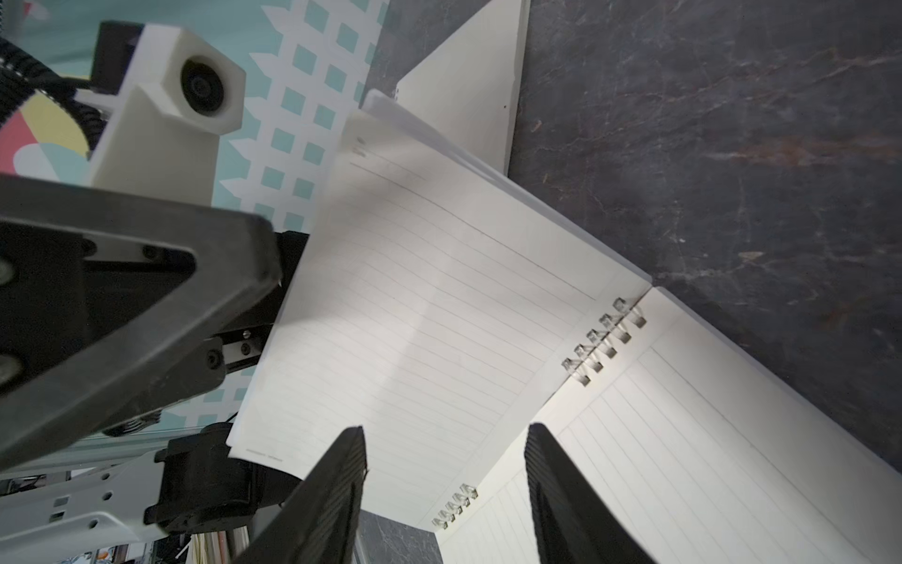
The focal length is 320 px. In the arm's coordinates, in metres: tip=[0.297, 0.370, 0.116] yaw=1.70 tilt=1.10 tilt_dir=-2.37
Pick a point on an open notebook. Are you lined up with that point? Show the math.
Open notebook: at (707, 439)
Where the gripper would land if lowered vertically: (599, 431)
Error right in the image ≈ 0.042 m
Error up in the image ≈ 0.001 m
Image right, in the arm's axes = (cos(yaw), sin(yaw)) = (cos(1.70), sin(1.70)) = (-0.129, 0.992)
Image up, in the arm's axes = (-sin(yaw), cos(yaw)) = (-0.992, -0.129)
Move = error right × image right + error up × image up = 0.042 × (-0.129, 0.992) + 0.001 × (-0.992, -0.129) = (-0.006, 0.042) m
Goal = tip + move = (0.297, 0.370) + (-0.006, 0.042) = (0.291, 0.412) m
Distance to move = √((-0.006)² + 0.042²) = 0.042 m
Lined up (within 0.02 m)? 0.042 ≥ 0.02, so no
